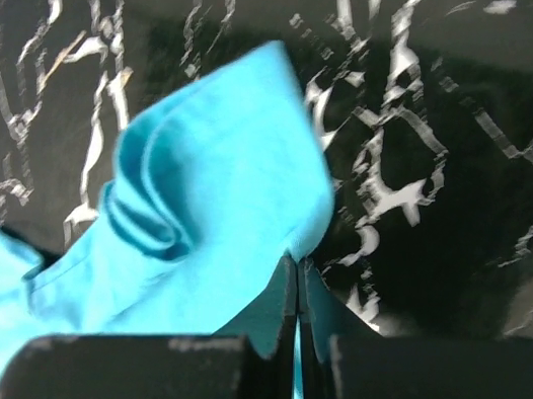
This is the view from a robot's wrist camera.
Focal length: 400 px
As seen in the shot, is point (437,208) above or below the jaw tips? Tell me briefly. Point (437,208) appears above the jaw tips in the shot.
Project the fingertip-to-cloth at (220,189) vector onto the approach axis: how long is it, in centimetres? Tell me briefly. It's 2.4 cm.
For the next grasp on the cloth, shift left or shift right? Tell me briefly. Left, judging by the image.
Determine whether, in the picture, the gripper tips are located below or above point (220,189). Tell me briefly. The gripper tips appear below point (220,189) in the picture.
